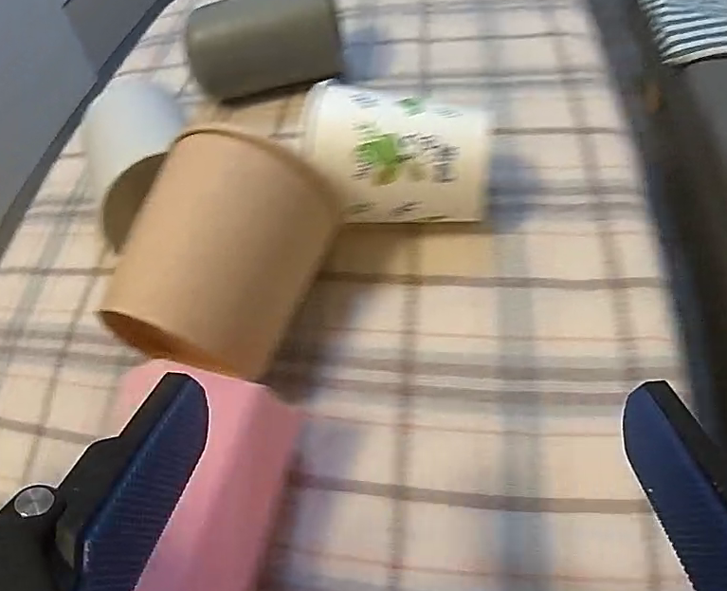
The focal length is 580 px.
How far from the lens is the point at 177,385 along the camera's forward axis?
110mm

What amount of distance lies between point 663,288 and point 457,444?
116mm

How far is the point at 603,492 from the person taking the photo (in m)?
0.20

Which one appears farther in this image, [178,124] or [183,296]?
[178,124]

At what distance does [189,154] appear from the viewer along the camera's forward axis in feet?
0.76

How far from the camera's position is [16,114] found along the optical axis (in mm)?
1244

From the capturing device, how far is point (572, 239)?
266 mm

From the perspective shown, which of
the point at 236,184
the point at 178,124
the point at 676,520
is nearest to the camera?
the point at 676,520

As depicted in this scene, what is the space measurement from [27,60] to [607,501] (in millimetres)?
1581

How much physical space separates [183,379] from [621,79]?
1.23 m

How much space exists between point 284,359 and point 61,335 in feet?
0.45

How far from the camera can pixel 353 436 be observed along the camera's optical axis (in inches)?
9.23

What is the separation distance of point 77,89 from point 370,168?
5.092ft

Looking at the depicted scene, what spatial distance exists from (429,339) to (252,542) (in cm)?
11.5

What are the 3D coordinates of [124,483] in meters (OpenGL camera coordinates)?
(-0.038, -0.030, -0.084)

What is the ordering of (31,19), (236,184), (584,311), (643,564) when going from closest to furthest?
(643,564)
(236,184)
(584,311)
(31,19)

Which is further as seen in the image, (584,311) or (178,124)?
(178,124)

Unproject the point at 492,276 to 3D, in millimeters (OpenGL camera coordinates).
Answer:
(59, 8, -264)

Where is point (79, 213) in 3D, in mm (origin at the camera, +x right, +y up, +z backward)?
(-189, 49, -353)

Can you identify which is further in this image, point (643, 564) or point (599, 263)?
point (599, 263)

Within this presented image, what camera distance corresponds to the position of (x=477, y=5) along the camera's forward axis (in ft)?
1.33

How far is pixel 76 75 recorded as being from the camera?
56.94 inches

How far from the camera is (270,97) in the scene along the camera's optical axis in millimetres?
382
